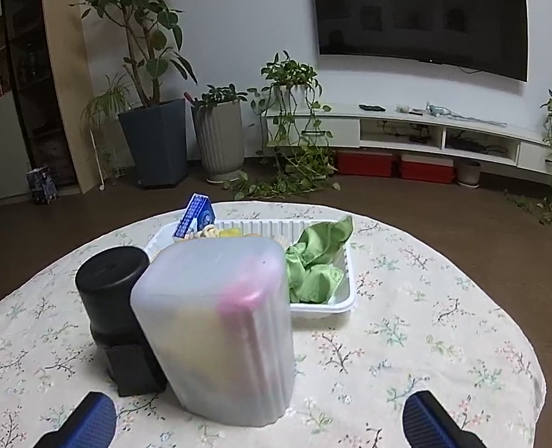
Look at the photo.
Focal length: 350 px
Give a pixel on the low white cabinet, and its distance along the optical axis in feet. Answer: (428, 134), 6.5 ft
From this vantage point, how far off is the frosted plastic tub? Give it in feet. Answer: 0.7 ft.
Give the 3D distance separating the spot at (57, 179) and the spot at (203, 42). Give it in feet. Answer: 4.8 ft.
what is distance of the crumpled green cloth to the camera
Give it in feet. Answer: 1.2 ft.
Between the brown floor @ (485, 219) and the spot at (134, 61), which is further from where the shot was taken? Answer: The spot at (134, 61).
